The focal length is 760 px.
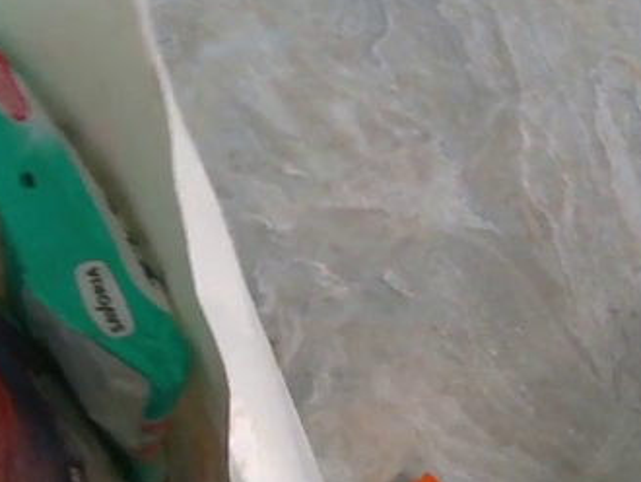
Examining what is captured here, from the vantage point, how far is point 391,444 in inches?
14.30

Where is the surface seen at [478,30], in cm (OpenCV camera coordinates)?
(12.1, -15.9, 58.1)

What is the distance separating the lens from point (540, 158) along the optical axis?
1.671 feet

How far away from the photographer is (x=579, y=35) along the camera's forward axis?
23.94 inches

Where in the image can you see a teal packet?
(53,257)

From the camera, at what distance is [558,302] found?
43.6 cm

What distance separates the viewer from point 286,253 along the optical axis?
0.421 m

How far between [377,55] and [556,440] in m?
0.292

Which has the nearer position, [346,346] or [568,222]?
[346,346]

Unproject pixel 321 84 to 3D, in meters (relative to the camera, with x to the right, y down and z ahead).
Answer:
(0.002, -0.100, 0.508)

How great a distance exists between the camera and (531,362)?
1.337 feet

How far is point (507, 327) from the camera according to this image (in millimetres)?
419

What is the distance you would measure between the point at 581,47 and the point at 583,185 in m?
0.155

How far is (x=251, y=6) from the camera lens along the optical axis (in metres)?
0.541

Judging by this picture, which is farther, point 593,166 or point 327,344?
point 593,166

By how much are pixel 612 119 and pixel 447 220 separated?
0.186 meters

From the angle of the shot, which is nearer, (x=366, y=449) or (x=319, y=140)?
(x=366, y=449)

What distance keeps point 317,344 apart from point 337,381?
0.074 feet
